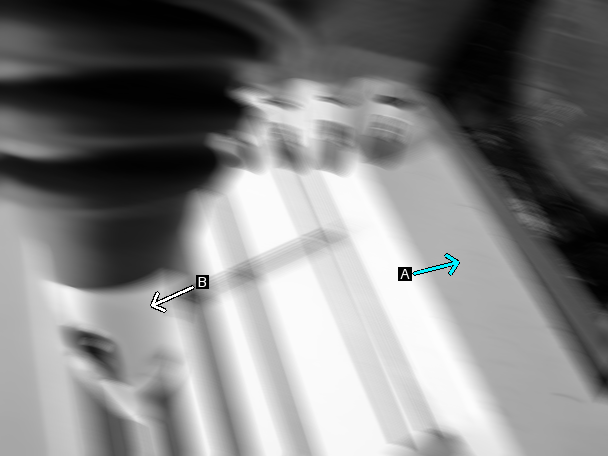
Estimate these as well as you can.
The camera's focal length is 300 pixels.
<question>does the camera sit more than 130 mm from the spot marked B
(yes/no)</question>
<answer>no</answer>
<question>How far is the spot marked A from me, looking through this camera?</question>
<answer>approx. 107 mm</answer>
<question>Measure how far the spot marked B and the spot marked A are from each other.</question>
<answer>approx. 99 mm</answer>
